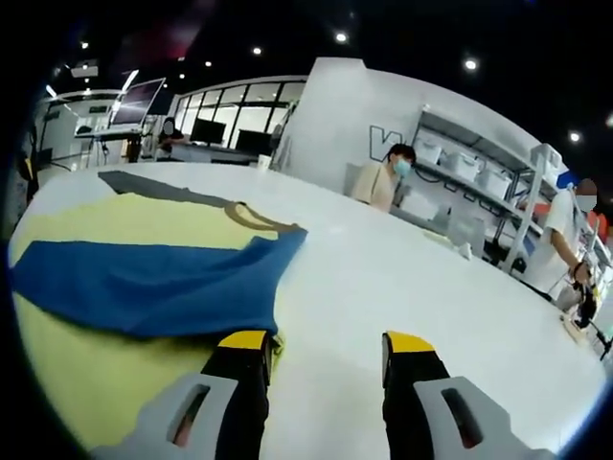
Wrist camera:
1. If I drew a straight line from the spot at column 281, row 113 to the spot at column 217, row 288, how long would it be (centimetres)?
409.6 centimetres
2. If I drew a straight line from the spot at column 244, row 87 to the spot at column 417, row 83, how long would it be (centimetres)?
372.7 centimetres
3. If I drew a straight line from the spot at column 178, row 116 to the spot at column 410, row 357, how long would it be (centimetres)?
748.5 centimetres
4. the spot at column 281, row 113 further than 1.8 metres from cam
yes
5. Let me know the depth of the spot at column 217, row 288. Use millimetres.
I'd estimate 135 millimetres.
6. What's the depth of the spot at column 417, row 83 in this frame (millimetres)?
Estimated at 1921 millimetres.
